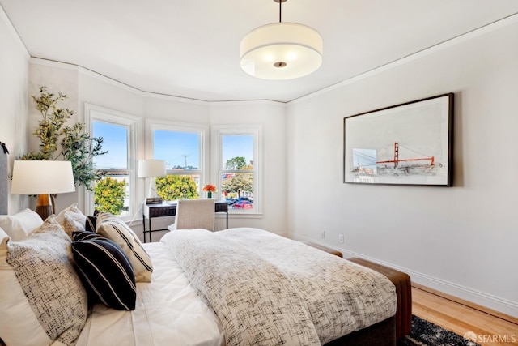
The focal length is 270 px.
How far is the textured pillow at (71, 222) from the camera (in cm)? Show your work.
Endpoints: (65, 208), (82, 231)
Actual span ≈ 18.2 cm
Span in pixels = √((82 − 65)² + (231 − 208)²) = 29 px
Distance from the camera = focal length × actual span ÷ span in pixels = 270 × 18.2 ÷ 29 = 169.4 cm
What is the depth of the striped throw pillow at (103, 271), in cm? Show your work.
Endpoints: (90, 231), (91, 304)
Actual span ≈ 32.4 cm
Span in pixels = √((91 − 90)² + (304 − 231)²) = 73 px
Distance from the camera = focal length × actual span ÷ span in pixels = 270 × 32.4 ÷ 73 = 119.8 cm
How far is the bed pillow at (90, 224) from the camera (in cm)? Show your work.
Endpoints: (90, 216), (90, 231)
Actual span ≈ 11.0 cm
Span in pixels = 231 − 216 = 15 px
Distance from the camera = focal length × actual span ÷ span in pixels = 270 × 11.0 ÷ 15 = 198.0 cm
